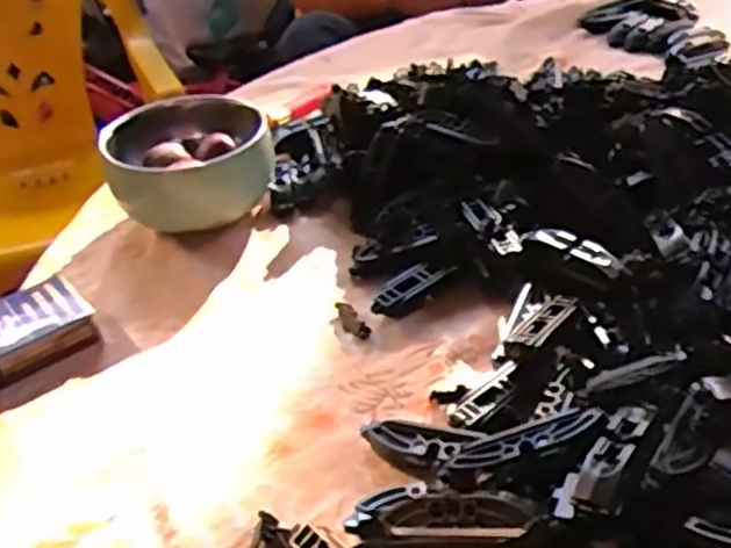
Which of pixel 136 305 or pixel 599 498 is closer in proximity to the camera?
pixel 599 498

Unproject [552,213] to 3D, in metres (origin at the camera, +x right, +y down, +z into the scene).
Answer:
(0.128, -0.042, 0.536)

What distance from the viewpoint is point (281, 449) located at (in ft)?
1.37

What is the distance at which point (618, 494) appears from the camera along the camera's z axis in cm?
31.2

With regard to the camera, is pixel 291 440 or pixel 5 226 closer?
pixel 291 440

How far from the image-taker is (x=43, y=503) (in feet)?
1.29

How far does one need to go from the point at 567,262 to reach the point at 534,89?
16.8 centimetres

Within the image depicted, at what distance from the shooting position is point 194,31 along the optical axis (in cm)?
209.3

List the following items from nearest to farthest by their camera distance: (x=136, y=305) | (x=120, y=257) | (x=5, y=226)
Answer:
(x=136, y=305)
(x=120, y=257)
(x=5, y=226)

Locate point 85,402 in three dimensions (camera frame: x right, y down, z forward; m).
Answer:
(-0.161, 0.074, 0.450)

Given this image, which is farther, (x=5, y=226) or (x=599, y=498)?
(x=5, y=226)

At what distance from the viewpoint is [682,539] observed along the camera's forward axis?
0.30 meters

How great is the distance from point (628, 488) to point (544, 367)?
0.412 feet

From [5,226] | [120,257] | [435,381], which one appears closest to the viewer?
[435,381]

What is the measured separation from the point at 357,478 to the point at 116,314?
0.21 meters

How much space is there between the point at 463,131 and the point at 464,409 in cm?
23.4

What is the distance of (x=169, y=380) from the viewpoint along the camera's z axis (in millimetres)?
459

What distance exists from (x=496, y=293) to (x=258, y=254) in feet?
0.56

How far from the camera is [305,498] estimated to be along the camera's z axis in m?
0.39

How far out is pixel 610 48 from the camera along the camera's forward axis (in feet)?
2.67

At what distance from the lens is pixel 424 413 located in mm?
431

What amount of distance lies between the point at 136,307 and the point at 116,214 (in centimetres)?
12.2

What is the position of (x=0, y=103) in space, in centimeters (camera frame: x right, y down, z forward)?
(-73.7, -34.4, 158.0)
